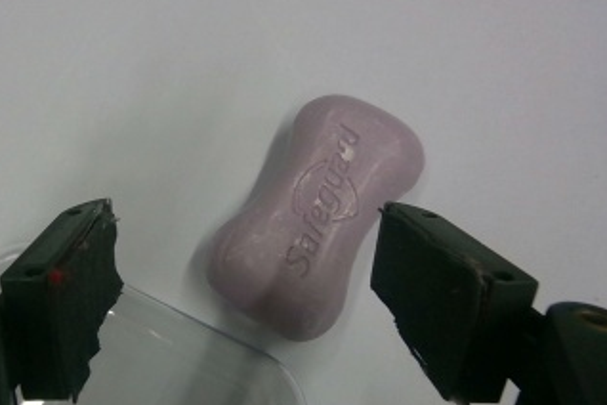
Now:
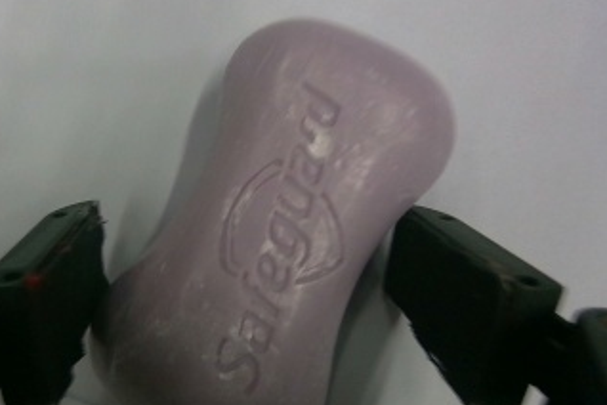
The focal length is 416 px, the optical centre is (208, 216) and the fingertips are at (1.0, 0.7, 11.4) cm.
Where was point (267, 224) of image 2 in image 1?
[317, 191]
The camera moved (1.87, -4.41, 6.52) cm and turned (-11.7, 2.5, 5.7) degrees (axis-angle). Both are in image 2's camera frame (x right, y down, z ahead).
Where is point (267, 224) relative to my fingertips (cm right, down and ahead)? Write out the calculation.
In image 1: (317, 191)
Lens distortion: small
Corrected for the turn = (317, 191) rotated by (11.7, -2.5, -5.7) degrees = (294, 94)
Parallax in y = 94 - 224 = -130 px
Pixels from centre = 94 - 216 = -122 px
Depth = (focal length × move down - pixels from centre × move ahead) / parallax = (416 × (-4.41) - (-122) × 6.52) / (-130) = (-1834.56 - (-795.44)) / (-130) = -1039.12 / (-130) = 8.0 cm
Right of the camera = (x - centre x) × depth / focal length = (267 - 208) × 8.0 / 416 = 1.1 cm
Down from the camera = (y - centre y) × depth / focal length = (224 - 216) × 8.0 / 416 = 0.2 cm
From the fingertips = (right, down, depth) - fingertips = (1.1, 0.2, 8.0) - (1.0, 0.7, 11.4) = (0.1, -0.5, -3.4) cm
If I closed now, would that point be between the fingertips? maybe
